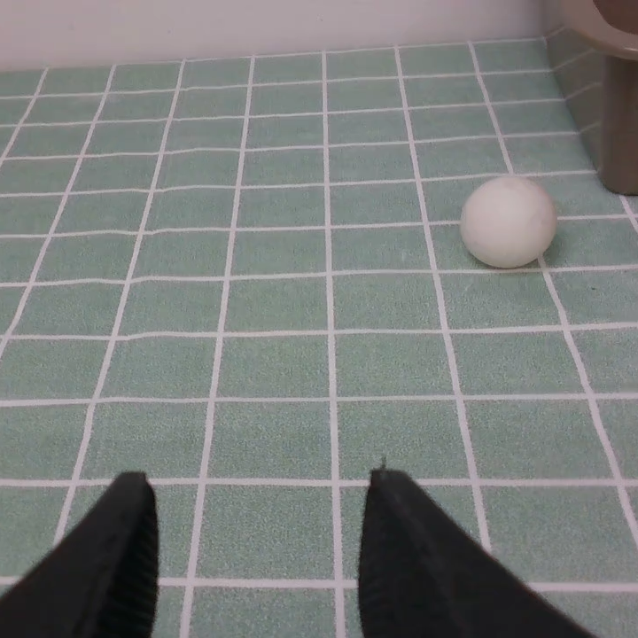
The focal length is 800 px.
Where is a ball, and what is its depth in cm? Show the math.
Position in the image: (508, 220)
Edges: (508, 176), (508, 268)
Apparent size = 268 - 176 = 92 px
True size ≈ 4.0 cm
Depth = focal length × true size / apparent size = 800 × 4.0 / 92 = 34.8 cm
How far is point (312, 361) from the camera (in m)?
0.334
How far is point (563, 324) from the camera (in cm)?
33.8
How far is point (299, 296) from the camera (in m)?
0.365
